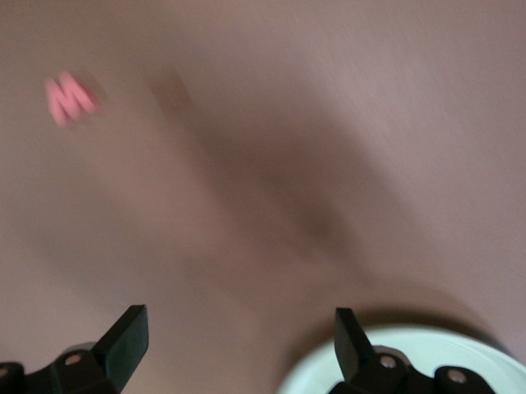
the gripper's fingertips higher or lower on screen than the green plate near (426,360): higher
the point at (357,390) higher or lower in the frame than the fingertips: lower
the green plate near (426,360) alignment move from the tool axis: right: 130 millimeters / down: 67 millimeters
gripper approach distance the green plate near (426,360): 58 millimeters
